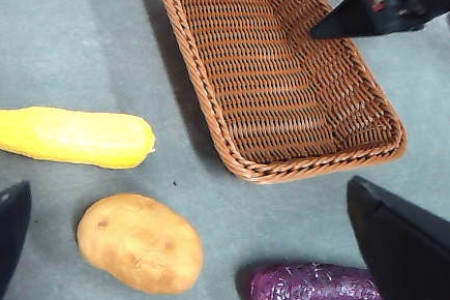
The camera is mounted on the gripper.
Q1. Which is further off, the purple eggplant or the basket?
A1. basket

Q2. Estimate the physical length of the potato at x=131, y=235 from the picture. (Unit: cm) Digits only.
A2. 9.1

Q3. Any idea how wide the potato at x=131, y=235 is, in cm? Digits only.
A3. 5.9

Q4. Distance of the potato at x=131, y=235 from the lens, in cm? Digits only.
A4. 32.2

